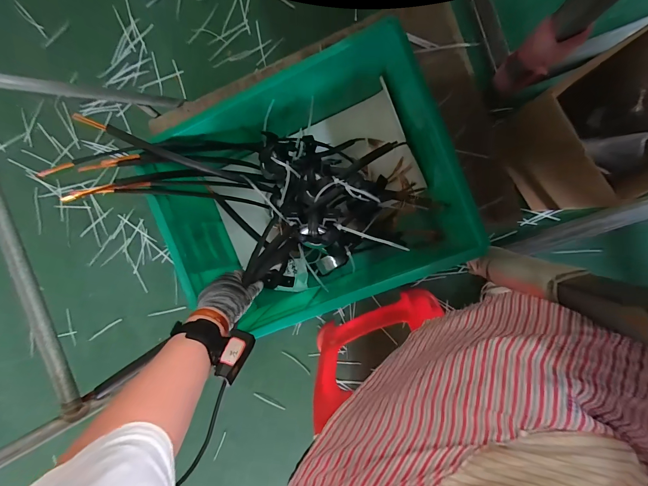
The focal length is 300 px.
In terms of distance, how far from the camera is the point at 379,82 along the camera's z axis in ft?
2.07

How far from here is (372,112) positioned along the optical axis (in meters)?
0.72

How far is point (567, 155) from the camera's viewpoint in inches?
22.20

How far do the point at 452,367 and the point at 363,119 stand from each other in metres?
0.59

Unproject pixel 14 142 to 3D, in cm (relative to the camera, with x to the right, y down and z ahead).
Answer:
(-101.5, -32.9, 98.1)

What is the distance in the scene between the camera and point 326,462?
1.087ft

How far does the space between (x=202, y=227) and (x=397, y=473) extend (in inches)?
23.18

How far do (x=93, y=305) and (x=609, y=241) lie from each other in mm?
1615

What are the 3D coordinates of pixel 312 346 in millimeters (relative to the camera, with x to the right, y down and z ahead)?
(-37, 323, 929)

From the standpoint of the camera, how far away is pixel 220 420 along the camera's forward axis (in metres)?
0.94

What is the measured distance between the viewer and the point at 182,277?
55.3cm

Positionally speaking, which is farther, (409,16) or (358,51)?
(409,16)

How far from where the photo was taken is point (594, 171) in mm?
527

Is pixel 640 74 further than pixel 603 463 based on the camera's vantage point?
Yes

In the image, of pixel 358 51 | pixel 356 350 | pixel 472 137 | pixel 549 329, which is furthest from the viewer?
pixel 356 350

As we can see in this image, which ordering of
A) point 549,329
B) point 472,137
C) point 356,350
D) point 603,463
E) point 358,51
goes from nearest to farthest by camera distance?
1. point 603,463
2. point 549,329
3. point 358,51
4. point 472,137
5. point 356,350

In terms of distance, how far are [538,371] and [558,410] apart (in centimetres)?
3.6

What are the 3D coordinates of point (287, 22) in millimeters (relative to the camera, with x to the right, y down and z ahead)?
(-107, -652, 887)

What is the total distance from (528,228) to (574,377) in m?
0.63

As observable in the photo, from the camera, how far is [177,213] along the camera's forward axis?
0.62 metres

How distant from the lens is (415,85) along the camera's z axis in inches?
19.66

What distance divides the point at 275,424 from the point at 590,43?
1255 millimetres
